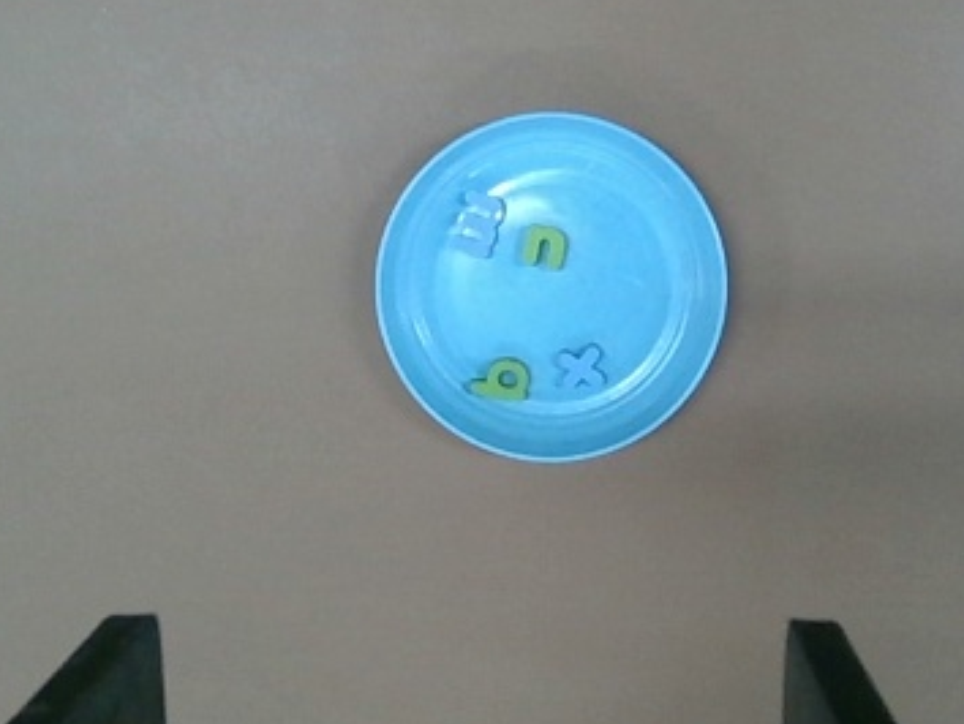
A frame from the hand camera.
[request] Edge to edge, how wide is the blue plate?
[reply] 8 inches
